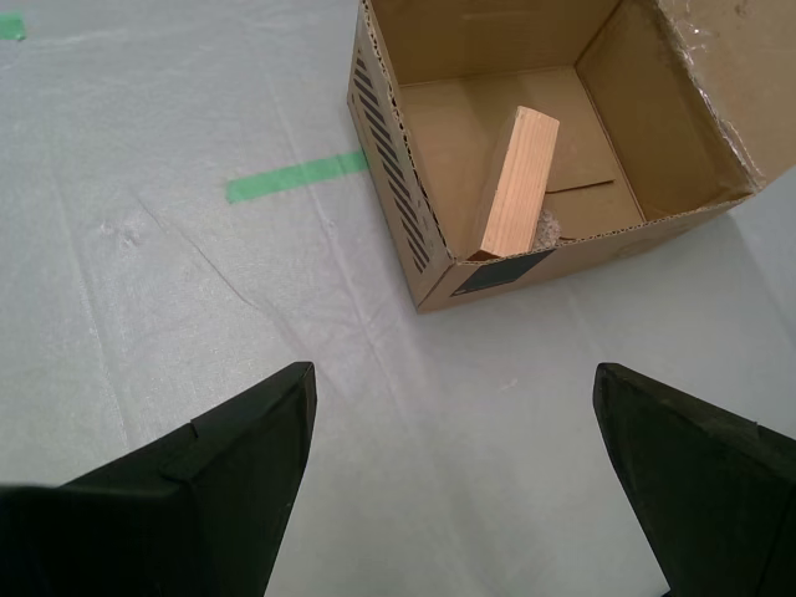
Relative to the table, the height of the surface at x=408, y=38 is 0.059 m.
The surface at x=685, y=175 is 0.061 m above the table.
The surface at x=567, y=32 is 0.051 m above the table.
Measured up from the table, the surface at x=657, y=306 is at 0.000 m.
